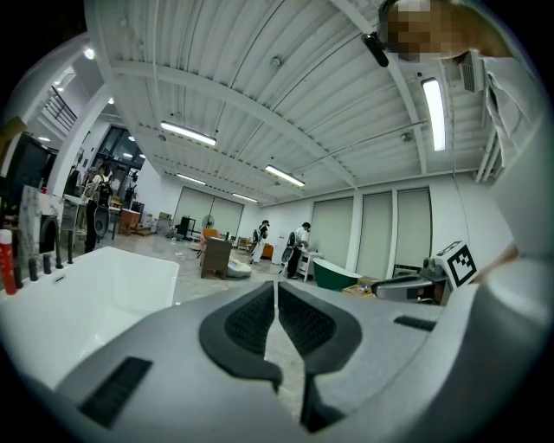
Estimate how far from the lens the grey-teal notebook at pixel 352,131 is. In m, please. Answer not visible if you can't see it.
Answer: not visible
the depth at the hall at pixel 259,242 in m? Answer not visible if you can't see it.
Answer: Around 4.19 metres.
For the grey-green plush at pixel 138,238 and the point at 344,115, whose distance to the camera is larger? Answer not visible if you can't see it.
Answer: not visible
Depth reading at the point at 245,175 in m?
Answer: Maybe 4.26 metres.
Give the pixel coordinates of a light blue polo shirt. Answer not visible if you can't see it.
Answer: not visible
